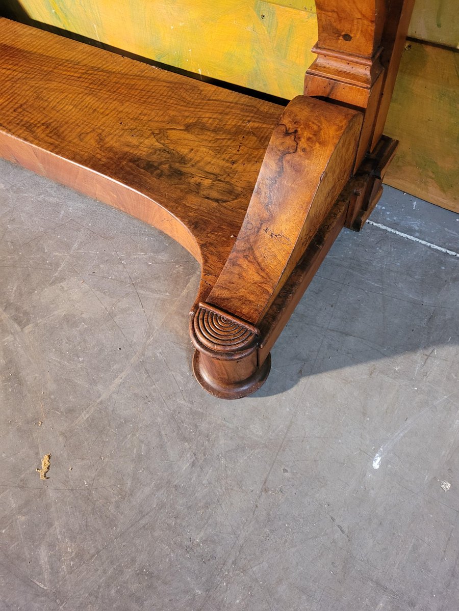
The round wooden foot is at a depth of 0.92 metres.
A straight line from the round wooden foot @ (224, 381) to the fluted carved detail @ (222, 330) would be 0.13 metres long.
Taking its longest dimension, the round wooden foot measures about 0.10 metres.
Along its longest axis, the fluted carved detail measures 0.08 metres.
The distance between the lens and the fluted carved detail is 0.81 metres.
